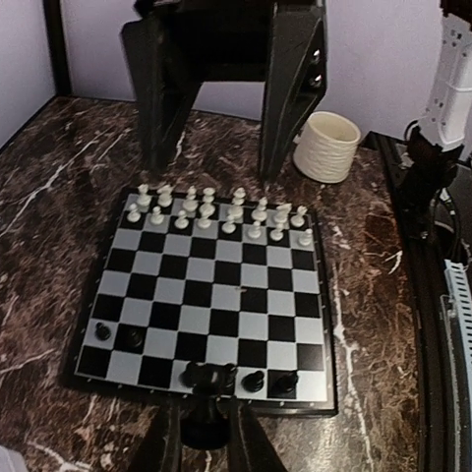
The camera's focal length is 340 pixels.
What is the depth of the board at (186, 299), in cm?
38.7
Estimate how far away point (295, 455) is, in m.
0.275
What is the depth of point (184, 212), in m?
0.438
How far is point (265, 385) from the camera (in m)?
0.308
